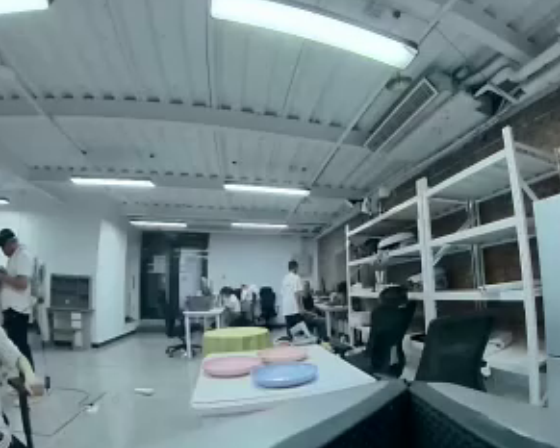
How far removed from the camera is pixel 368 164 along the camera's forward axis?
164.99 inches

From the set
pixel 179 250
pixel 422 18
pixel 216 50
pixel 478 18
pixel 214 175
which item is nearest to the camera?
pixel 478 18

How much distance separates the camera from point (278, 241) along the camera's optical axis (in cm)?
682.3

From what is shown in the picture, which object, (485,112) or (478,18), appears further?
(485,112)

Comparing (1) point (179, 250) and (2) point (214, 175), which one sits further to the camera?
(1) point (179, 250)

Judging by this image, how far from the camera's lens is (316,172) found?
4624 millimetres

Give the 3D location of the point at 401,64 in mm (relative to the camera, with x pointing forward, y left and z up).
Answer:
(1624, -693, 1051)

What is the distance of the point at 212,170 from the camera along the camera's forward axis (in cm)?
486.4

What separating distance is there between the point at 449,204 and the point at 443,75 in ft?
3.918

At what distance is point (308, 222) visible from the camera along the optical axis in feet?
20.044

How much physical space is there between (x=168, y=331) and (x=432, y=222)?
4.805m

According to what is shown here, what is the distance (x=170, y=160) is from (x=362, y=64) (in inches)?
128.44

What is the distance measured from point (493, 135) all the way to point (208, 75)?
8.796 ft

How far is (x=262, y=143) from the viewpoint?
3.881m

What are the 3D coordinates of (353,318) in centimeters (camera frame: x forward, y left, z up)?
(375.4, -91.7, -128.3)

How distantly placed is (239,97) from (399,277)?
2953 millimetres

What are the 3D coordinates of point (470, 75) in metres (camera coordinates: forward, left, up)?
(1.854, -1.429, 1.268)

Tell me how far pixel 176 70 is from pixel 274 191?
2217 millimetres

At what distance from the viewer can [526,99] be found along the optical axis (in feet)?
5.469

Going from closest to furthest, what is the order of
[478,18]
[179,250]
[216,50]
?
[478,18]
[216,50]
[179,250]

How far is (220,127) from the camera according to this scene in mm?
3124

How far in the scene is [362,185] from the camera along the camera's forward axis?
5143 millimetres

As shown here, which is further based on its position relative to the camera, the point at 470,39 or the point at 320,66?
the point at 320,66
